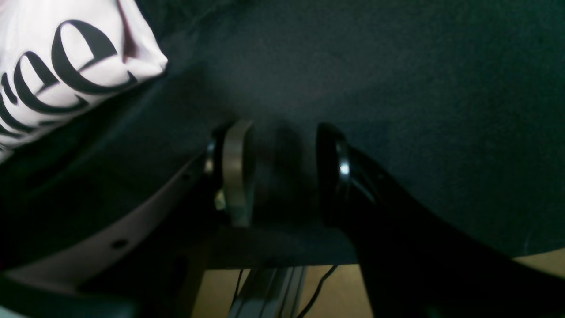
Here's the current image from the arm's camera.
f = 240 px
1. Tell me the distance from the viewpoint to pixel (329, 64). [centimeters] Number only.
14.7
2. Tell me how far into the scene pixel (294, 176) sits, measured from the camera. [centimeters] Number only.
18.0
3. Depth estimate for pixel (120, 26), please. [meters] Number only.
0.158
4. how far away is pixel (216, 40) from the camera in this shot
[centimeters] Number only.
15.8
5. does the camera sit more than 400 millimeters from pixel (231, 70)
no
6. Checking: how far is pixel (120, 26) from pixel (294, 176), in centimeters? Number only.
15.4
